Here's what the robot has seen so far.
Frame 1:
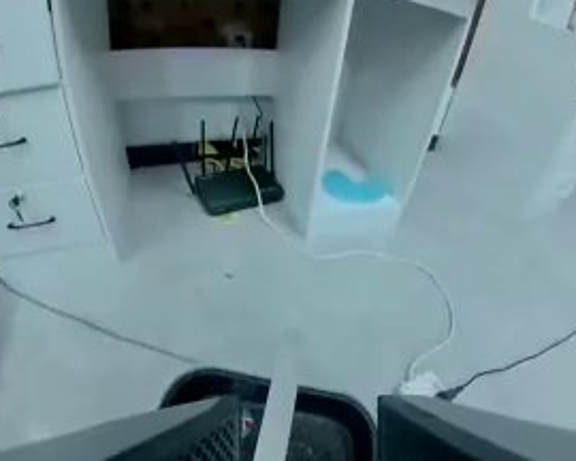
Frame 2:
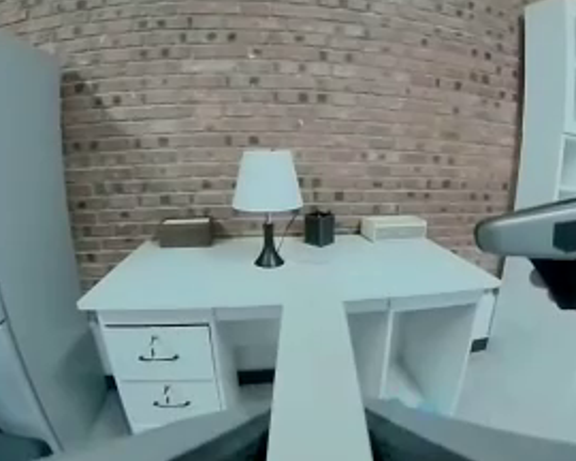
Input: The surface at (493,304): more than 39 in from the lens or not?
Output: Yes.
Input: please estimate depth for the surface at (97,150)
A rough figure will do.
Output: 48 in.
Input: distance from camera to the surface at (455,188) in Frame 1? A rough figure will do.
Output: 51 in.
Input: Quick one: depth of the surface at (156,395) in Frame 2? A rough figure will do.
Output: 35 in.
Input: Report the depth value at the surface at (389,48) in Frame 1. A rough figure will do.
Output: 36 in.
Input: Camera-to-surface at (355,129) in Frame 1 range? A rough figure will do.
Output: 47 in.
